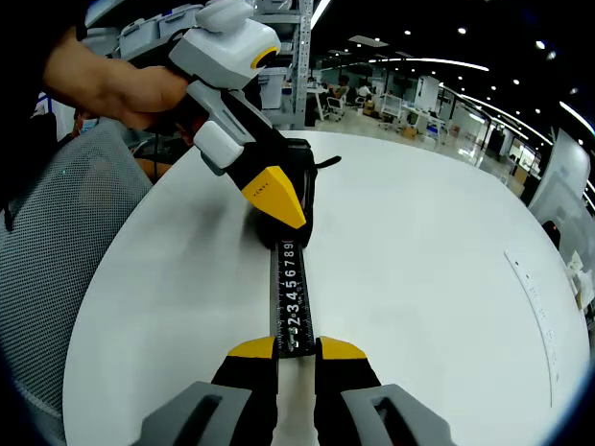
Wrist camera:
the case @ x=302, y=199 camera range (m): 0.16
point x=303, y=315 camera distance (m): 0.12
farther one between point x=282, y=70 and point x=290, y=198: point x=282, y=70
closer to camera (point x=364, y=230 vs point x=439, y=145): point x=364, y=230
point x=439, y=331 depth from viewpoint (m): 0.12
lens-to-point x=226, y=156 distance (m): 0.12
3D dist point x=226, y=156 to point x=303, y=315 (m): 0.11
